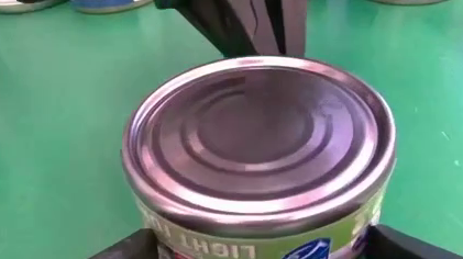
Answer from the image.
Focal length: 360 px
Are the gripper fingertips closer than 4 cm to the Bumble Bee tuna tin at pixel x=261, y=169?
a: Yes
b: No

a

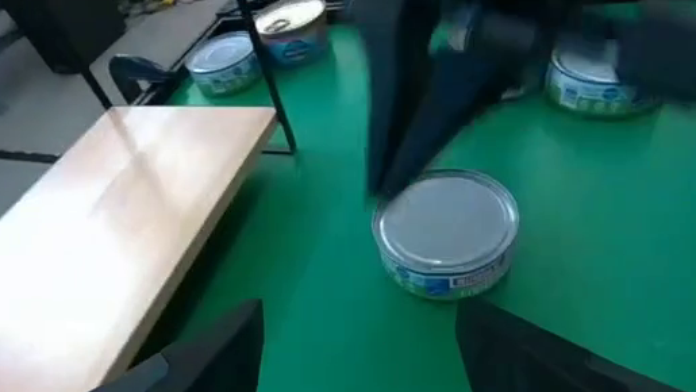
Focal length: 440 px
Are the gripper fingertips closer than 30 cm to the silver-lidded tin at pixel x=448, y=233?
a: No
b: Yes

b

